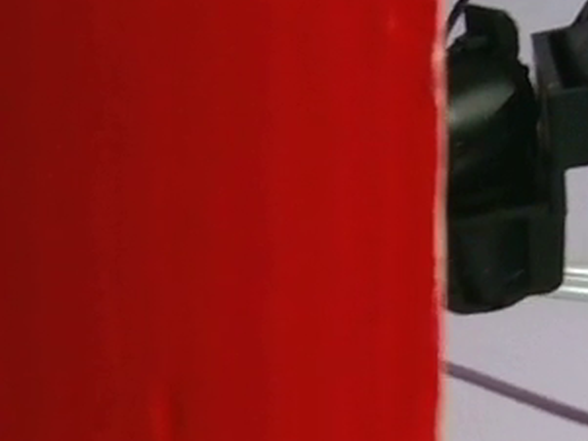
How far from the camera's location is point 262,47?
0.175 ft

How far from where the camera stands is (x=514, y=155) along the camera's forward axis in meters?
0.40

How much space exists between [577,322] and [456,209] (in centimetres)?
51.7

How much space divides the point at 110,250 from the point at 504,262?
15.25 inches

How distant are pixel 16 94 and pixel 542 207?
382mm

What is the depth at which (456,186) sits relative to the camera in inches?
15.95

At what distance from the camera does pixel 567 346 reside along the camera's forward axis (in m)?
0.87

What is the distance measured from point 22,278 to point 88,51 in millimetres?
15

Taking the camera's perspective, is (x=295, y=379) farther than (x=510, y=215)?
No

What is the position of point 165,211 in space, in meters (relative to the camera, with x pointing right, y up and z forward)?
(-0.008, 0.001, 0.052)

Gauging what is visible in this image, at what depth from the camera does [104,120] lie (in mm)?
52

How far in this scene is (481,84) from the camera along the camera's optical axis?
15.28 inches

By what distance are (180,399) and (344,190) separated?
0.65 inches

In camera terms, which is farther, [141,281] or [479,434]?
[479,434]

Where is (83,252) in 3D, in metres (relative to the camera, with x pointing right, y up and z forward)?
(-0.013, -0.002, 0.051)

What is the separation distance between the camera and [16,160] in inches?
2.03

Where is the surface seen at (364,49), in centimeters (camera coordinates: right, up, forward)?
(0.4, 1.0, 5.5)

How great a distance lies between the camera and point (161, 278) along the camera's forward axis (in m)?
0.05

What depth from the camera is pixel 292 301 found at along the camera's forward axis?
0.173 feet

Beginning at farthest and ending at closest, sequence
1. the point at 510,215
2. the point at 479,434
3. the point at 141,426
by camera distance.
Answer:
1. the point at 479,434
2. the point at 510,215
3. the point at 141,426

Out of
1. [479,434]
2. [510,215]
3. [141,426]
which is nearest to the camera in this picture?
[141,426]

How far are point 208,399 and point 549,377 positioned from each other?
0.86 metres

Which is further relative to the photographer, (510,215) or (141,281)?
(510,215)
